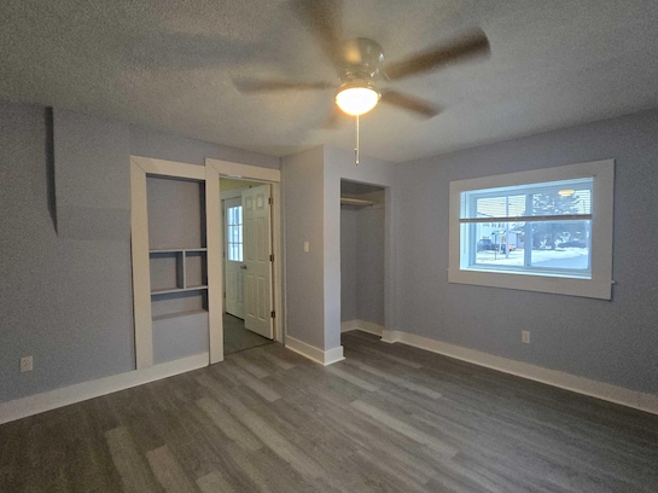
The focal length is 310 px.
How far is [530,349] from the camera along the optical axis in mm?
2993

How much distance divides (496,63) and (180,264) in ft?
10.8

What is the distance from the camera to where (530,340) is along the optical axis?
2.99 metres

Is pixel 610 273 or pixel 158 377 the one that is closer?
pixel 610 273

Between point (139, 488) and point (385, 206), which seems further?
point (385, 206)

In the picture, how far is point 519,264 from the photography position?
10.7 ft

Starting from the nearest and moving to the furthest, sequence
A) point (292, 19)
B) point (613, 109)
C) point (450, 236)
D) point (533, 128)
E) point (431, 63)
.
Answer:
point (292, 19), point (431, 63), point (613, 109), point (533, 128), point (450, 236)

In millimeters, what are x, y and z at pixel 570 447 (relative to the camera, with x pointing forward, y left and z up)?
(1972, -1608, -1342)

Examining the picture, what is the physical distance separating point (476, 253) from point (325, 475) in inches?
111

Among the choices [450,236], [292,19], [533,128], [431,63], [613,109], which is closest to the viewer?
[292,19]

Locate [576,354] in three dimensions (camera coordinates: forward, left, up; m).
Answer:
(2.71, -2.25, -0.99)

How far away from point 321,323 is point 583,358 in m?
2.50

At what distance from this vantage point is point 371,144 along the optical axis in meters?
3.35

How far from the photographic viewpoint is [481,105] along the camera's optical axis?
93.0 inches

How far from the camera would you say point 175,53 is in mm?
1778

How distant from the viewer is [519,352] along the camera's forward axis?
121 inches

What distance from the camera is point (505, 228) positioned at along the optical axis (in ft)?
11.0

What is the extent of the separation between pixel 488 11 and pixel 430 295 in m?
2.98

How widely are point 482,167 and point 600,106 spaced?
1.11m

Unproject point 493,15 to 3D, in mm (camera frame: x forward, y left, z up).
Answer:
(1439, -759, 1061)

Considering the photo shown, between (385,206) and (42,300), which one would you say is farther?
(385,206)

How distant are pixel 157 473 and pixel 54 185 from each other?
7.48 feet

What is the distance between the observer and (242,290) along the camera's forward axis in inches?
196
